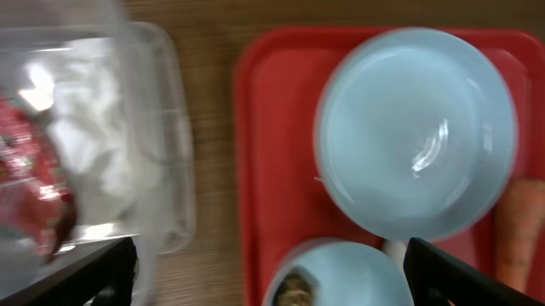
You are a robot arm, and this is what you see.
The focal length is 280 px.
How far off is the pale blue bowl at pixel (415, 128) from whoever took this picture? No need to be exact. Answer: The depth is 259 millimeters.
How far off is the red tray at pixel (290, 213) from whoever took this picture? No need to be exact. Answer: The depth is 251 millimeters.
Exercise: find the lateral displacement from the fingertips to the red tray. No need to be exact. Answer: Roughly 17 millimeters to the right for the red tray.
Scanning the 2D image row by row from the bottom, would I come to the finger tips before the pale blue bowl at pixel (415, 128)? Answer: Yes.
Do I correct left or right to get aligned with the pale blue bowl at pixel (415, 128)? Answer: Pretty sure it's right.
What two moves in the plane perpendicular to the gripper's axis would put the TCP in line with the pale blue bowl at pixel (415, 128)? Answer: Aligning the claw with the pale blue bowl at pixel (415, 128) in the tool frame takes 134 millimeters to the right and 20 millimeters down.
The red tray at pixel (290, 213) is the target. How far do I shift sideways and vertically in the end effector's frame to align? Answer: Aligning the claw with the red tray at pixel (290, 213) in the gripper's own frame takes 17 millimeters to the right and 87 millimeters down.
